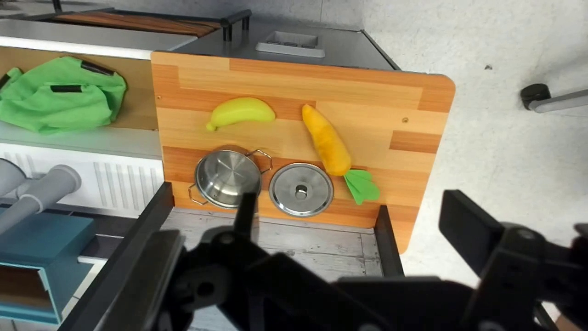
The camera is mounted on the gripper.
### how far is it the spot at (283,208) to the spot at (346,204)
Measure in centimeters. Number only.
9.9

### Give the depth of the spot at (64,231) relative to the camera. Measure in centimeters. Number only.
49.8

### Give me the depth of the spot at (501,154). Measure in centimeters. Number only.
103.7

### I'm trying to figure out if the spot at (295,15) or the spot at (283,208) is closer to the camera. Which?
spot at (283,208)

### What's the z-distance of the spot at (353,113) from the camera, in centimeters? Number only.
45.6

